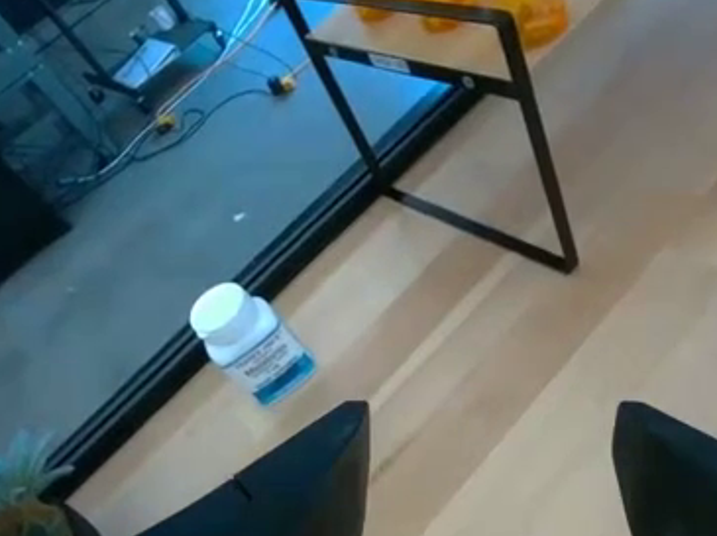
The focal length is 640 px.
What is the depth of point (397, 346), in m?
0.44
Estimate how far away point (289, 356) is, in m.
0.43
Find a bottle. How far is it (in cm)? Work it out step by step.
Location: (254, 346)
Edge pixels: (203, 295), (296, 388)
Size in the image = sqrt((296 - 203)^2 + (388 - 295)^2) = 132 px
Real size ≈ 9.0 cm
Depth = focal length * real size / size in the image = 640 * 9.0 / 132 = 43.6 cm
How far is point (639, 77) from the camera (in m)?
0.53
